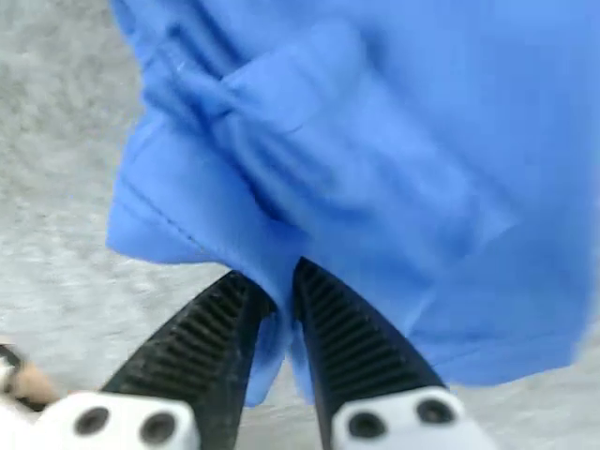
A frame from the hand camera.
**Question:** Estimate the distance between the camera and the point at (122, 50). Use metres. Just the number.
**Answer:** 0.151

**Question:** What's the distance from my viewpoint to the point at (549, 370), in metres? Just the number.
**Answer:** 0.209

**Question:** What distance is the point at (44, 315) from the camera at, in metres? Just the number.
**Answer:** 0.221

**Question:** I want the depth gap: how far behind the point at (124, 409) is the point at (446, 371), in metres? Just the number.
**Answer:** 0.122

